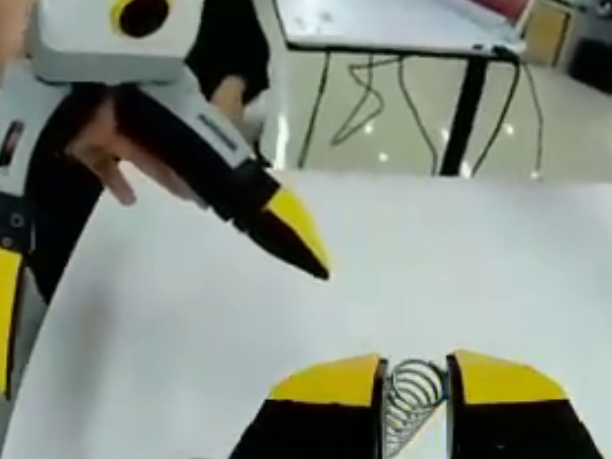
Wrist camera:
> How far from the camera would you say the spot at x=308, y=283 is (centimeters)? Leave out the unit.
34.5
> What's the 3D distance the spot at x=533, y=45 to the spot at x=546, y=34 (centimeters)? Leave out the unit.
19.3
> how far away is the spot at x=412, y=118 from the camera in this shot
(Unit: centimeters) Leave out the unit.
267.9
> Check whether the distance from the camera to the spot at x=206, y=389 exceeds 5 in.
Yes.
